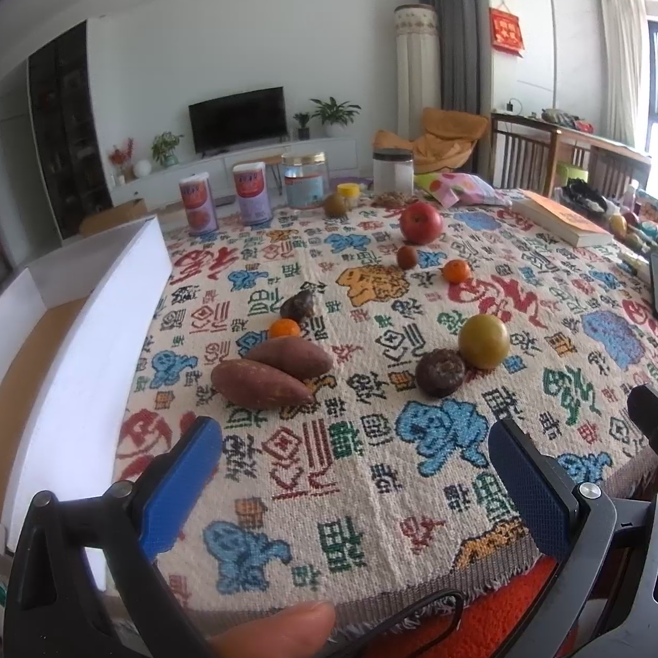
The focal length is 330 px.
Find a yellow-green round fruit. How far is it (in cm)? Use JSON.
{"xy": [483, 341], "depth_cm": 26.9}
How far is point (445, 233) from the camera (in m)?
0.530
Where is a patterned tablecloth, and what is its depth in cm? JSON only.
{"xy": [368, 468], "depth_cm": 22.1}
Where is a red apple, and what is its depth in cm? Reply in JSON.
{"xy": [421, 221], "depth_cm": 46.5}
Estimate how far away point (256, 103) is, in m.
2.307
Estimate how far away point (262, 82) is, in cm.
221.7
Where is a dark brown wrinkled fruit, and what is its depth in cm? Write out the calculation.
Position in the image: (439, 373)
Opposite edges: (429, 352), (450, 394)
Apparent span = √((450 - 429)² + (394 - 352)²) = 47 px
True span ≈ 4.0 cm
Distance = focal length · true span / apparent span = 330 · 4.0 / 47 = 28.1 cm
